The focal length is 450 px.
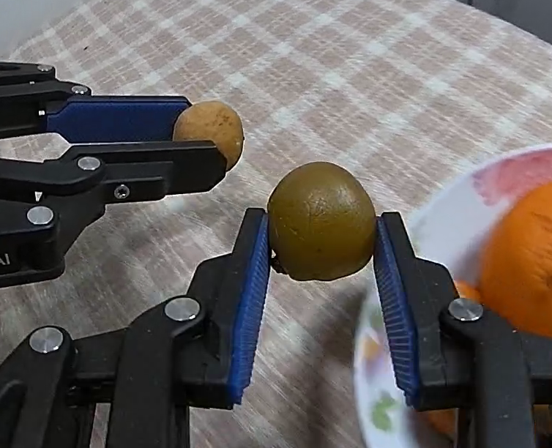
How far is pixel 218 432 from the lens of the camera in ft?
0.577

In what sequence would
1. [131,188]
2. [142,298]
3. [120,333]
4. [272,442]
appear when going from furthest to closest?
[142,298], [272,442], [131,188], [120,333]

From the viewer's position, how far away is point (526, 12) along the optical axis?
1.254ft

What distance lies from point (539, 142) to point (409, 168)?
75 mm

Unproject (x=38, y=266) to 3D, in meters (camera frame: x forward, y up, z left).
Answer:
(0.105, -0.014, 0.061)

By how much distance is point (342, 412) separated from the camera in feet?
0.563

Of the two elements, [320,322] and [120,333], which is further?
[320,322]

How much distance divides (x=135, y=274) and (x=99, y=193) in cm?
10.2

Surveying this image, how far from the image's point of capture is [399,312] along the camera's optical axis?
8.9cm

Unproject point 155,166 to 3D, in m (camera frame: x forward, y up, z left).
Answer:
(0.138, 0.017, 0.038)

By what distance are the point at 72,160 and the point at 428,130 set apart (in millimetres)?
180

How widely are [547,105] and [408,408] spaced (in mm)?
186

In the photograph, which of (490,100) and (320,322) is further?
(490,100)

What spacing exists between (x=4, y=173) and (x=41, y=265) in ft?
0.094

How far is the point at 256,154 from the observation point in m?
0.243

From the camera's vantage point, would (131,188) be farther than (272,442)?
No

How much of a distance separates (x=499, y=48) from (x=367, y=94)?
9.6 centimetres

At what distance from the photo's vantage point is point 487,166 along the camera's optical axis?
17.4 cm

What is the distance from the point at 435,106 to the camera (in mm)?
235

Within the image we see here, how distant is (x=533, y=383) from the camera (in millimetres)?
69

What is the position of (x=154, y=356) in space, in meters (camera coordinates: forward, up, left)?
(0.075, -0.024, 0.021)

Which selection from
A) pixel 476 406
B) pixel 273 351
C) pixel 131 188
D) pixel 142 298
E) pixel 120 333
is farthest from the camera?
pixel 142 298

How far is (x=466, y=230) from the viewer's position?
6.86 inches
